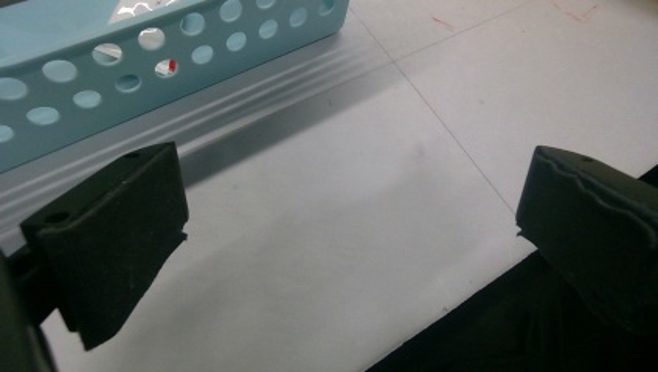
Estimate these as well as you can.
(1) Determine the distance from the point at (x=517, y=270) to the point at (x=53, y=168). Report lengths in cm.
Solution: Just about 19.0 cm.
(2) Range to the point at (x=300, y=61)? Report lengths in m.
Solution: It's about 0.166 m away.
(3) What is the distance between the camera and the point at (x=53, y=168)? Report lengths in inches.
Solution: Roughly 5.3 in.
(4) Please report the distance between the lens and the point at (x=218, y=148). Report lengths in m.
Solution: 0.144 m, roughly.
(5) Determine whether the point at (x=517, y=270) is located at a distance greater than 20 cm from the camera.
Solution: nope
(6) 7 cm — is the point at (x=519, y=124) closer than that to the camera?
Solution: nope
